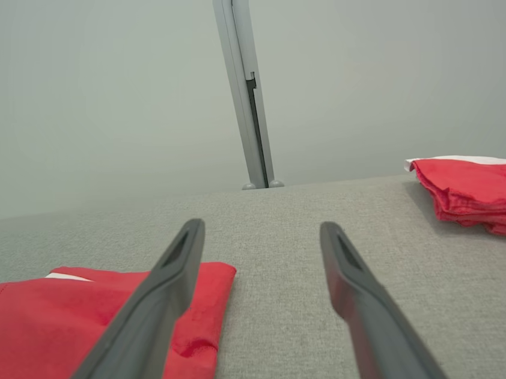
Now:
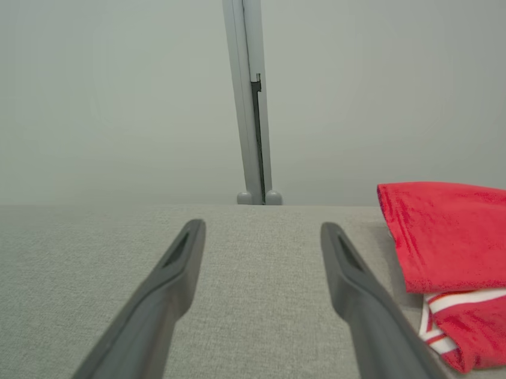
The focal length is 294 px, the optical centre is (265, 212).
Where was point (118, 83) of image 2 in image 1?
[122, 92]
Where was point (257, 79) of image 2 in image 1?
[252, 77]
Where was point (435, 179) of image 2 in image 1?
[425, 154]
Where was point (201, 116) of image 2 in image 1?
[202, 116]
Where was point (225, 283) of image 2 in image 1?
[250, 245]
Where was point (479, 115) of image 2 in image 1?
[458, 90]
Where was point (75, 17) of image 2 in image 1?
[77, 34]
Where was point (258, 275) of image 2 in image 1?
[277, 236]
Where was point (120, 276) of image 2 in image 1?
[157, 250]
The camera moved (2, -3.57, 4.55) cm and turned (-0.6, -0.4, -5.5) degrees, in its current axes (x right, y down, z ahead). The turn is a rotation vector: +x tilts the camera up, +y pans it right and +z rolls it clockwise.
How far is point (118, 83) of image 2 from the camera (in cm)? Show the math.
In image 1: (122, 92)
Lens distortion: small
Corrected for the turn = (122, 92) rotated by (0.6, 0.4, 5.5) degrees = (136, 76)
Disparity in x = 136 - 118 = 18 px
Pixels from centre = 136 - 265 = -129 px
Depth = (focal length · move right - pixels from centre · move ahead) / disparity = (294 · 2 - (-129) · 4.55) / 18 = (588 - (-586.95)) / 18 = 1174.95 / 18 = 65.3 cm
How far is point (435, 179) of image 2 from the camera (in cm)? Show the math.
In image 1: (425, 154)
Lens distortion: small
Corrected for the turn = (425, 154) rotated by (0.6, 0.4, 5.5) degrees = (433, 166)
Disparity in y = 166 - 179 = -13 px
Pixels from centre = 166 - 212 = -46 px
Depth = (focal length · move down - pixels from centre · move ahead) / disparity = (294 · (-3.57) - (-46) · 4.55) / (-13) = (-1049.58 - (-209.3)) / (-13) = -840.28 / (-13) = 64.6 cm
